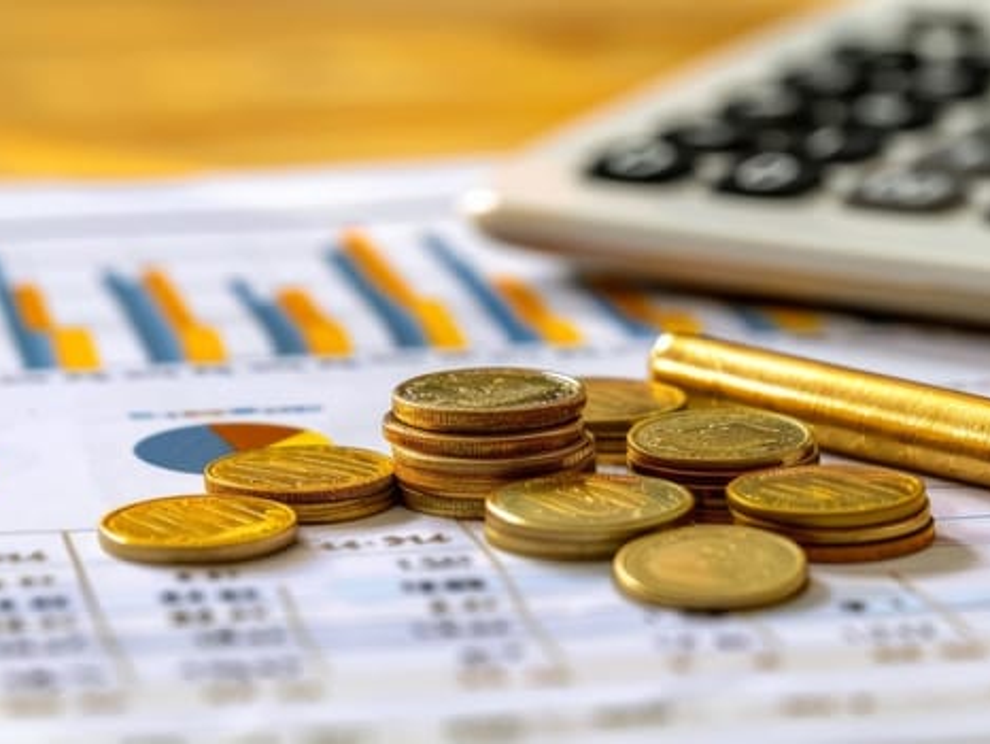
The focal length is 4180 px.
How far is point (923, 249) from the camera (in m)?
0.55
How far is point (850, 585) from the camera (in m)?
0.44
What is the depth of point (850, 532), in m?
0.45
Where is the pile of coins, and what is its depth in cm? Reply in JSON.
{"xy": [838, 511], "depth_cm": 44.8}
